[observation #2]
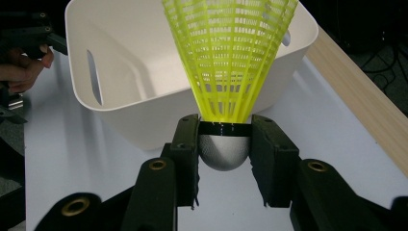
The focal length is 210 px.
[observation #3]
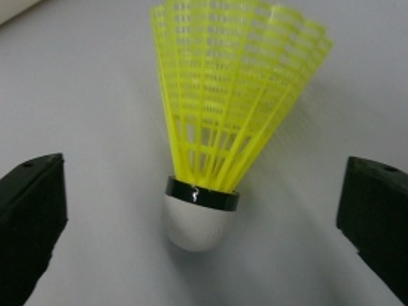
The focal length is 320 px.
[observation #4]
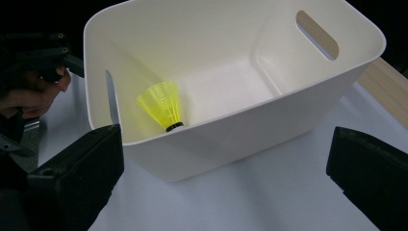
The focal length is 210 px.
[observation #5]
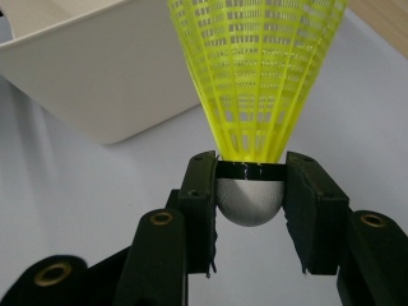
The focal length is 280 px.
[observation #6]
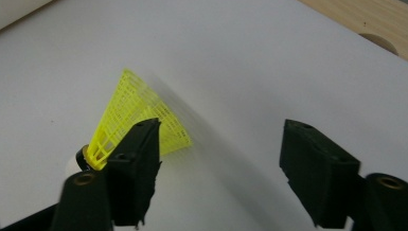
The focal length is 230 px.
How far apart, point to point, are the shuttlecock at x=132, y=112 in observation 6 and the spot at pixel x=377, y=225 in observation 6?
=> It's about 11.1 centimetres.
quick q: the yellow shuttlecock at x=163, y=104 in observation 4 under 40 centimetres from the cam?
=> yes
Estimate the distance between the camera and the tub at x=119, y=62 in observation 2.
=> I'd estimate 34.6 centimetres.
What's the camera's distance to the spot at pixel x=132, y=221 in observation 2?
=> Looks like 4.7 centimetres.
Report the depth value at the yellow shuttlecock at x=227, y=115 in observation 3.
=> Close to 10.5 centimetres.
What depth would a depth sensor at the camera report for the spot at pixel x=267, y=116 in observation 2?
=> Looks like 34.0 centimetres.
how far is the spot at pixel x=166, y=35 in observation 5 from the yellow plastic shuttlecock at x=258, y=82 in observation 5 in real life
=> Straight line: 14.0 centimetres.
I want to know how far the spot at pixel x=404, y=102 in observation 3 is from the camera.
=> About 13.8 centimetres.
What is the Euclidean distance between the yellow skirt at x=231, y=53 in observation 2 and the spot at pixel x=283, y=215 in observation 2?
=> 26.4 centimetres
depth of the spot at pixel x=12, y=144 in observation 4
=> Close to 17.7 centimetres.
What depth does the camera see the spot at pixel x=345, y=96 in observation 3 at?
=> It's roughly 14.1 centimetres from the lens.
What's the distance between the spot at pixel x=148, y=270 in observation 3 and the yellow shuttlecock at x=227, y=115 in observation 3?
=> 6.9 centimetres or so.
